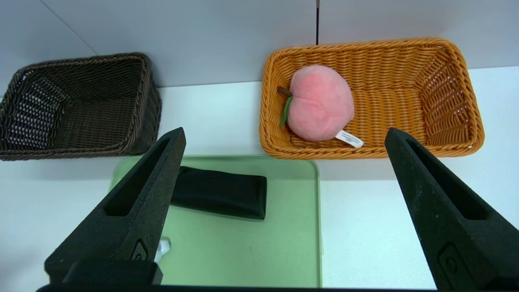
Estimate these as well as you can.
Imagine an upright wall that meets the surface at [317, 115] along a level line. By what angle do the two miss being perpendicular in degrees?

40

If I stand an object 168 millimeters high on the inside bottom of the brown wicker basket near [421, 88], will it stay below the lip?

no

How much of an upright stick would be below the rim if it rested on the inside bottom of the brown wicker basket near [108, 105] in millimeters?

95

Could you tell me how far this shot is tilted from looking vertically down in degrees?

26

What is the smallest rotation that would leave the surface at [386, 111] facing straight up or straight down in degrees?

2

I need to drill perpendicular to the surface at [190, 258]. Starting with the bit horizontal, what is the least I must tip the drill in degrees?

90

